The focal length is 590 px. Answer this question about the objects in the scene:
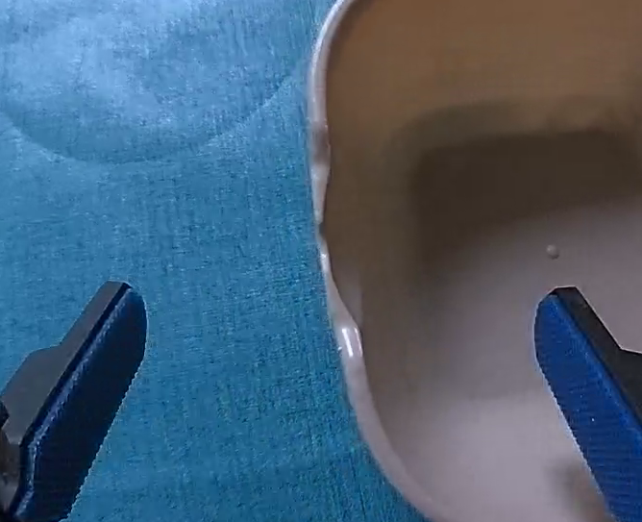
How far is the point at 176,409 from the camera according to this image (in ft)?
0.553

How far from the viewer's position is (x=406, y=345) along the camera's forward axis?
0.552ft

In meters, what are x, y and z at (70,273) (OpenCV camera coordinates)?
(-0.078, 0.007, 0.175)

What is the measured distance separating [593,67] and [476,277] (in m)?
0.078

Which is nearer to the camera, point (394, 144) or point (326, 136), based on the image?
point (326, 136)

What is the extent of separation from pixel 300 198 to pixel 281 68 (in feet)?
0.154

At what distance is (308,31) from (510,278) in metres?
0.108

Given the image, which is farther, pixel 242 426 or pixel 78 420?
pixel 242 426

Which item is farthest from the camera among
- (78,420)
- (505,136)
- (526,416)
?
(505,136)

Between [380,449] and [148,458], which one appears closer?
[380,449]

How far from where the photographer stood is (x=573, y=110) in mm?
183

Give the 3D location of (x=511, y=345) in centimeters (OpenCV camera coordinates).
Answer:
(5.7, 2.7, 17.2)

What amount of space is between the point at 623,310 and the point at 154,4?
0.195 meters

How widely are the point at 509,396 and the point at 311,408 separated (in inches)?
2.28

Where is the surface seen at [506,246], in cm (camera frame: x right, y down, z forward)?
(5.7, -0.3, 17.9)

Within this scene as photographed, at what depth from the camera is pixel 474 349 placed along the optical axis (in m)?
0.171

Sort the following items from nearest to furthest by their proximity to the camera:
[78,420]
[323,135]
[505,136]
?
[78,420] → [323,135] → [505,136]

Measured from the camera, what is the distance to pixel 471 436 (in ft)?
0.520

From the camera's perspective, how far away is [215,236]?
0.591 ft

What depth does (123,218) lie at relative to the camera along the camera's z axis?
7.09 inches

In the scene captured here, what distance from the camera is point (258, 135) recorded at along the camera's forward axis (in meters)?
0.188

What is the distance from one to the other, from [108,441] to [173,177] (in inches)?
3.37

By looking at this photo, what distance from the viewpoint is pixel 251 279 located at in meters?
0.178
